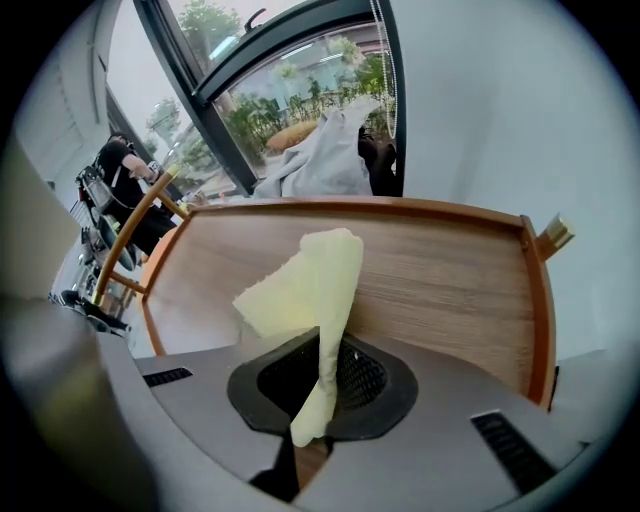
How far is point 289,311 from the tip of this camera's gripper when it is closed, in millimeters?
27

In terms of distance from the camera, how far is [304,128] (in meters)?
1.14

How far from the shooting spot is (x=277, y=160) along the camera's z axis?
3.376 feet

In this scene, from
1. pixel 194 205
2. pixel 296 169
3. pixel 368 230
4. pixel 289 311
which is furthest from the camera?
pixel 194 205

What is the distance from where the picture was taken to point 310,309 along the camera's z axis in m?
0.11

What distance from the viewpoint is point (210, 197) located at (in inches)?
44.29

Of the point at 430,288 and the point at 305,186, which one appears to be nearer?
the point at 430,288

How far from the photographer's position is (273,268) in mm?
155

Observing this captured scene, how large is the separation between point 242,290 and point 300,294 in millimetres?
82

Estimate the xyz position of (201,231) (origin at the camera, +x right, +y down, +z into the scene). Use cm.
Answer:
(-26.6, -5.0, 26.6)

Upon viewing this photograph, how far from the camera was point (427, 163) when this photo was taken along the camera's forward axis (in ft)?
0.70

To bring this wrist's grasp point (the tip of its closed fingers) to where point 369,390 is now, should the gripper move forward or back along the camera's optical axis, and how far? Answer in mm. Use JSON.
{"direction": "back", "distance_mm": 47}

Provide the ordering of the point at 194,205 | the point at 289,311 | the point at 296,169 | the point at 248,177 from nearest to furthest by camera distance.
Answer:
the point at 289,311
the point at 296,169
the point at 248,177
the point at 194,205

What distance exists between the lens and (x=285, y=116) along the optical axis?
1.15 metres

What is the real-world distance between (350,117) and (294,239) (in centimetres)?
35.6

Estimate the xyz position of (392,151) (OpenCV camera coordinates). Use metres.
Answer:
(0.214, -0.334, 0.408)

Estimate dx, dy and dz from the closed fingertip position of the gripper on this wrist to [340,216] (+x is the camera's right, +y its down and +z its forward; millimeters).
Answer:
(23, -95, 55)

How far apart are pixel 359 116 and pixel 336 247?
0.41 m

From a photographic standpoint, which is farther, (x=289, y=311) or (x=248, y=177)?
(x=248, y=177)

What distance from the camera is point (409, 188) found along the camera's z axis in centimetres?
26.9

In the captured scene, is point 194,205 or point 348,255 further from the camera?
point 194,205

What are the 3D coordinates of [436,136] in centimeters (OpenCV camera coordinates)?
(17.5, -18.8, 17.0)

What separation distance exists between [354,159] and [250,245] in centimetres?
25.9

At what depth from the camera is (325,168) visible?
12.32 inches

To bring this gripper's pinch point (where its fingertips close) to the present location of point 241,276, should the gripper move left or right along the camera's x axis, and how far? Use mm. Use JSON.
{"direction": "left", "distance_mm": 94}

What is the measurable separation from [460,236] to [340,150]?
0.962 ft
